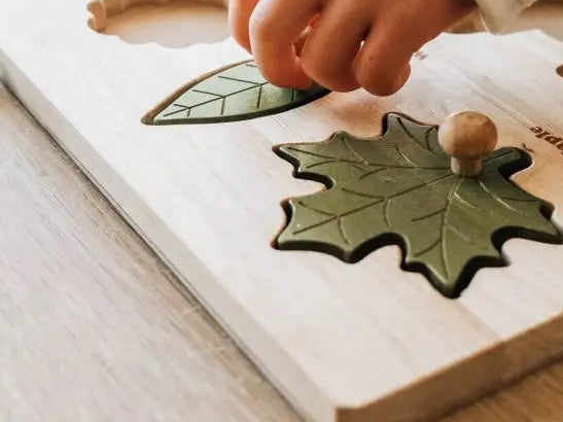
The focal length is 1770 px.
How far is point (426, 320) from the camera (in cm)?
48.8
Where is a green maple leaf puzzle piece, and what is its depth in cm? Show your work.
Location: (411, 204)
Opposite edges: (287, 199), (559, 229)
Apparent size = sqrt((559 - 287)^2 + (229 - 199)^2) = 274 px
Physical size: about 8.1 cm
Distance from the camera = focal length * physical size / apparent size = 1770 * 8.1 / 274 = 52.3 cm
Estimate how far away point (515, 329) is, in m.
0.49
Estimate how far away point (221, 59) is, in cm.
61.0
